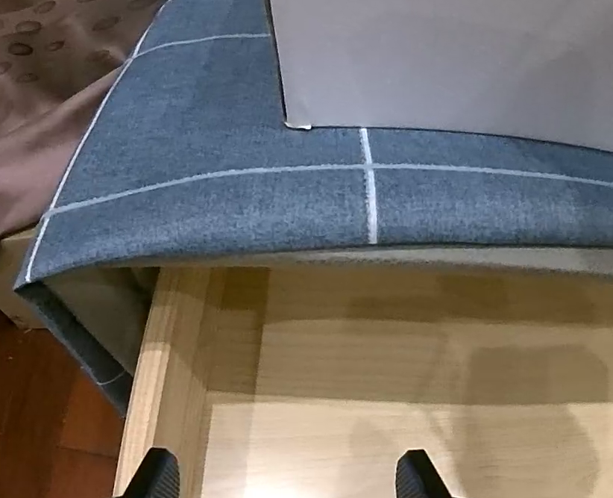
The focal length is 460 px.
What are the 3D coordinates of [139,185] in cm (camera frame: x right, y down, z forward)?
(-6.4, -2.6, 16.8)

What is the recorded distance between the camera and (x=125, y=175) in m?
0.174

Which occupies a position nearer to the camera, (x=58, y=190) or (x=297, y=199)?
(x=297, y=199)

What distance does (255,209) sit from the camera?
149mm

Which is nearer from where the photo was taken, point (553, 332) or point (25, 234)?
point (553, 332)

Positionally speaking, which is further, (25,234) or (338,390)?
(25,234)

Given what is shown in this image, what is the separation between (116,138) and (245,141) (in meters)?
0.063

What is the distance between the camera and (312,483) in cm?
22.6

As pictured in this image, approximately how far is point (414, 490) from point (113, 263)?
121 mm

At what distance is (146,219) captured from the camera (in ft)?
0.502

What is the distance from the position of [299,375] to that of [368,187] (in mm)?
152

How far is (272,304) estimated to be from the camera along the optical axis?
296 mm

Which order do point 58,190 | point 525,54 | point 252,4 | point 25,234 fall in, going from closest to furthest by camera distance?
point 525,54
point 58,190
point 252,4
point 25,234

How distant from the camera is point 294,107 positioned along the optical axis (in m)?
0.175

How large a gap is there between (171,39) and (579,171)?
22.7 cm

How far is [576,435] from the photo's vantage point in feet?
0.759

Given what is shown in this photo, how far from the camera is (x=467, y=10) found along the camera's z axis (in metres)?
0.136

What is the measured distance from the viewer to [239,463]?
234mm

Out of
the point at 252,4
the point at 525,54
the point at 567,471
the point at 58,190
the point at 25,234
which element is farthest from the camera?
the point at 25,234

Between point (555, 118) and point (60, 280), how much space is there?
0.707 feet

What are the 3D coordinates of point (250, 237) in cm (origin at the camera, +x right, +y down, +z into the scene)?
(-1.8, -0.4, 14.6)

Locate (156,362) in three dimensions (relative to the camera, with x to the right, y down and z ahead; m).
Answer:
(-0.069, 0.050, 0.197)
